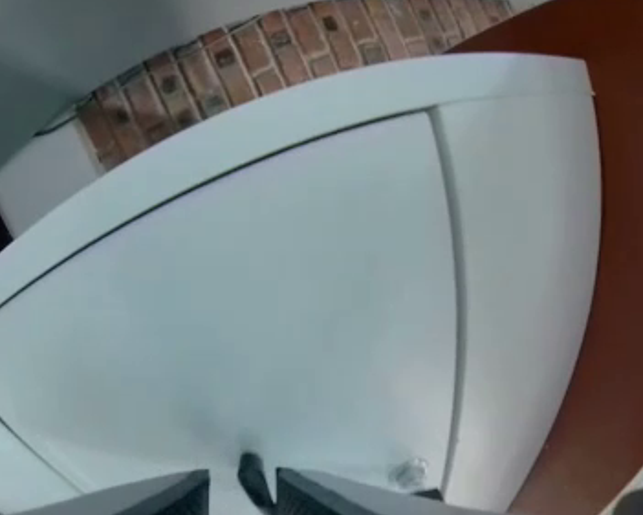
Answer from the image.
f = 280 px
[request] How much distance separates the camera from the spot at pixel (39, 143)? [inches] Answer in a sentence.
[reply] In camera coordinates, the spot at pixel (39, 143) has a depth of 15.5 inches.
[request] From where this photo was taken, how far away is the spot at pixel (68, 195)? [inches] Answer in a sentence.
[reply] Measured from the camera, the spot at pixel (68, 195) is 17.0 inches away.
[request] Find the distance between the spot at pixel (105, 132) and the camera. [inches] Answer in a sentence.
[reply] The spot at pixel (105, 132) lies at roughly 18.4 inches from the camera.
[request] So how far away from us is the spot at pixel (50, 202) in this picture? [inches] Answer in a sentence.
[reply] The range from the camera to the spot at pixel (50, 202) is 16.5 inches.
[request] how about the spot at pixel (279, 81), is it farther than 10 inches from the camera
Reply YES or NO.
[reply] YES
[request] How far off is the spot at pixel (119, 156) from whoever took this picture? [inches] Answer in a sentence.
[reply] From the lens, the spot at pixel (119, 156) is about 19.2 inches away.
